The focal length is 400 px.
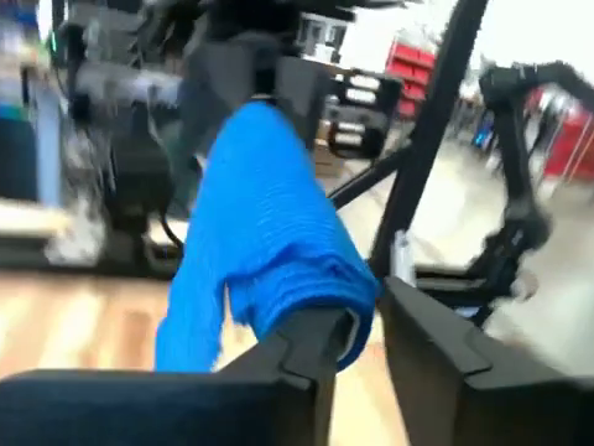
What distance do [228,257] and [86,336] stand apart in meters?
0.385

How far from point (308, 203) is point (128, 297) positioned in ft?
1.451

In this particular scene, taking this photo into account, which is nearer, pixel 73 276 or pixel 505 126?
pixel 73 276

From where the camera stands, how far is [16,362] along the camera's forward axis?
15.06 inches

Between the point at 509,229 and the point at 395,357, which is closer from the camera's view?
the point at 395,357

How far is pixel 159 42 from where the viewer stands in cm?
32.3

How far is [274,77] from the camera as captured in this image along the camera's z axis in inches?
8.30

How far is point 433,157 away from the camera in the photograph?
541 millimetres

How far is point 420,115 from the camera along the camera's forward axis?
518 millimetres

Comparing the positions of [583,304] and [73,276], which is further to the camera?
[583,304]

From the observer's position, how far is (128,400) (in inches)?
1.37

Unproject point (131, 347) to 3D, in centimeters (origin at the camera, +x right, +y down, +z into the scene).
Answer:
(-17.3, 13.1, 42.8)

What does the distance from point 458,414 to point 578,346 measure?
2.545 metres

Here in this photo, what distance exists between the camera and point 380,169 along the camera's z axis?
545 millimetres

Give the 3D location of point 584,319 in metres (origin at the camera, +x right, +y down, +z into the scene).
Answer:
(1.765, 0.588, 2.339)

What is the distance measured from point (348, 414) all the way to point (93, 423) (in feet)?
1.357

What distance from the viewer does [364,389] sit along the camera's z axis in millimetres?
439

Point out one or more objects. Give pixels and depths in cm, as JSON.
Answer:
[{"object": "cloth", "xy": [272, 242], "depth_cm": 11.1}]
